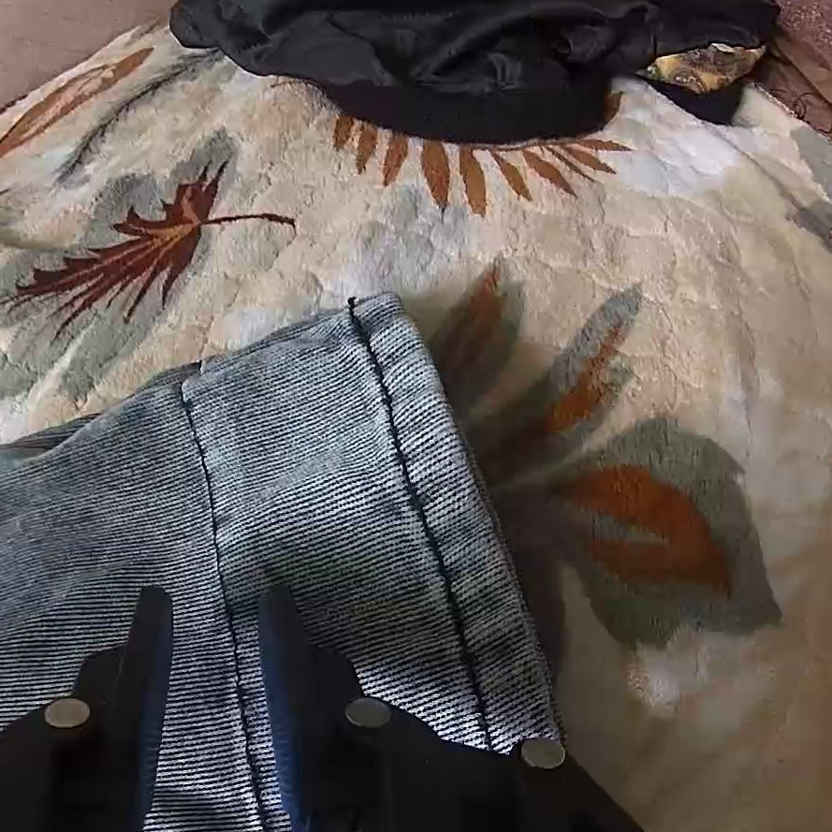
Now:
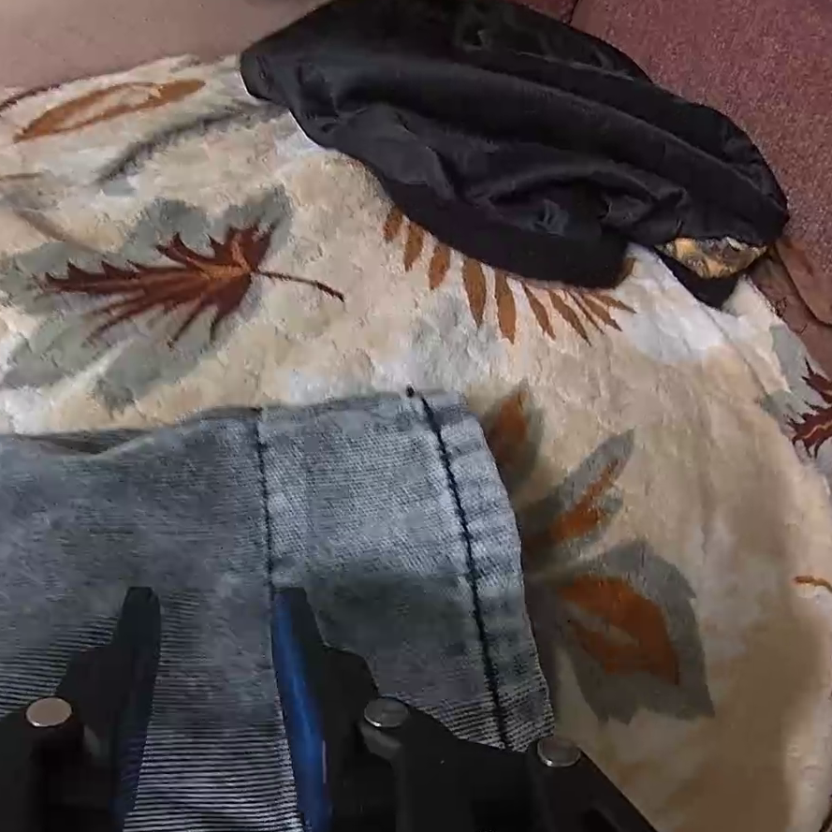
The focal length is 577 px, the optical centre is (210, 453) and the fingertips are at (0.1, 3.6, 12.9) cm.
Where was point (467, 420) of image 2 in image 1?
[398, 323]
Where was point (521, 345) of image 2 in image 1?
[493, 218]
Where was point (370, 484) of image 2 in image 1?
[303, 416]
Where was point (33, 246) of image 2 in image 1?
[1, 263]
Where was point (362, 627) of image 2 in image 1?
[312, 578]
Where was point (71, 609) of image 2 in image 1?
[34, 603]
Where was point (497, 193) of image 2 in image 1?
[439, 64]
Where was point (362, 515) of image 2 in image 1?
[298, 452]
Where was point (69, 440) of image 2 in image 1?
[37, 440]
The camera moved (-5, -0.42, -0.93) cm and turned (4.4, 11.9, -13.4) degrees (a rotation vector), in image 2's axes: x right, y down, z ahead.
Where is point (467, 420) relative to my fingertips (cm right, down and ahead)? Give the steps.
In image 1: (398, 323)
Lens distortion: noticeable, but triangulation still works here
Without the rotation = (398, 323) rotated by (-4.4, -11.9, 13.4) degrees = (290, 404)
Disparity in x = 290 - 467 = -177 px
Pixels from centre = 290 - 210 = 80 px
Depth = (focal length * move right - pixels from centre * move ahead) / disparity = (577 * (-5) - 80 * (-0.93)) / (-177) = (-2885 - (-74.4)) / (-177) = -2810.6 / (-177) = 15.9 cm
Right of the camera ≈ 7.6 cm
Down from the camera ≈ -1.0 cm
Offset = (right, down, depth) - fingertips = (7.6, -1.0, 15.9) - (0.1, 3.6, 12.9) = (7.5, -4.6, 3.0) cm
Would the fingertips close on that exact spot? no
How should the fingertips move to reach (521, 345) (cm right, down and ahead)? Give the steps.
In image 1: (493, 218)
Lens distortion: noticeable, but triangulation still works here
Without the rotation = (493, 218) rotated by (-4.4, -11.9, 13.4) degrees = (389, 335)
Disparity in x = 389 - 521 = -132 px
Pixels from centre = 389 - 210 = 179 px
Depth = (focal length * move right - pixels from centre * move ahead) / disparity = (577 * (-5) - 179 * (-0.93)) / (-132) = (-2885 - (-166.47)) / (-132) = -2718.53 / (-132) = 20.6 cm
Right of the camera ≈ 12.6 cm
Down from the camera ≈ -4.4 cm
Offset = (right, down, depth) - fingertips = (12.6, -4.4, 20.6) - (0.1, 3.6, 12.9) = (12.5, -8.0, 7.7) cm
Would the fingertips close on that exact spot? no
